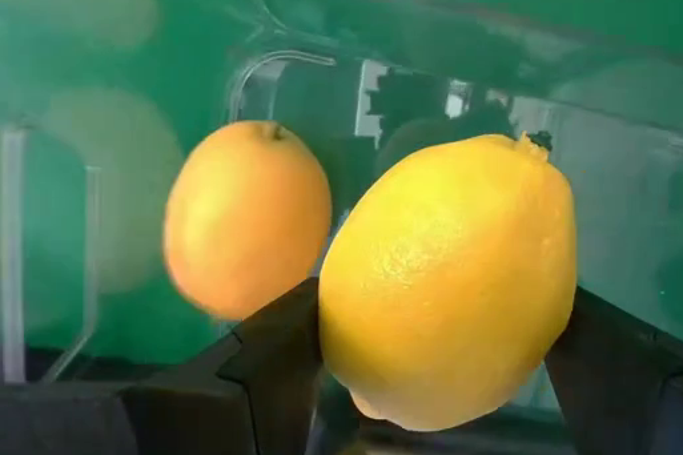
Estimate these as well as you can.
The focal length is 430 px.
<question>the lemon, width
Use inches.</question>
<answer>2.0</answer>
